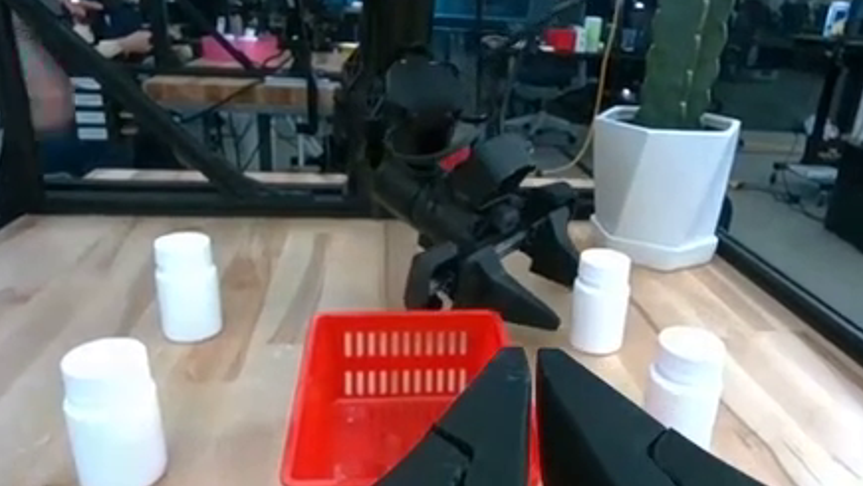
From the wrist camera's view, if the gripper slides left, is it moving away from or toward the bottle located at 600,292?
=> away from
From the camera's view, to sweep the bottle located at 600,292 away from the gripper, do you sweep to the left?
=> no
